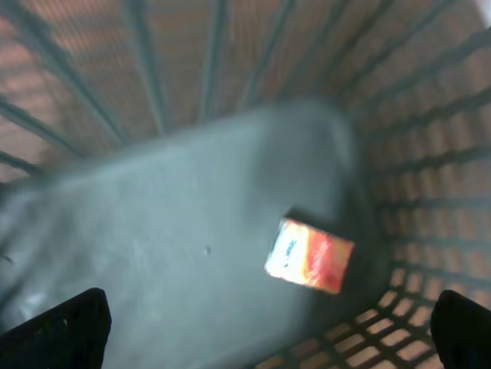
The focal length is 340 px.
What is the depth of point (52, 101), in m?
0.197
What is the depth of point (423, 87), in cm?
24.8
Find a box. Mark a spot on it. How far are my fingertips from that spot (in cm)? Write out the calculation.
Where the fingertips would meet: at (264, 308), depth ≈ 9.5 cm
Box: at (309, 256), depth ≈ 32.0 cm
Forward = object depth − fingertip depth = 32.0 − 9.5 = 22.5 cm
Right of the fingertips ≈ 4.0 cm
Down from the fingertips ≈ 3.0 cm
Distance = √(forward² + right² + down²) = √(22.5² + 4.0² + 3.0²) = 23.0 cm
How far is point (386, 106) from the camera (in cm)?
29.1
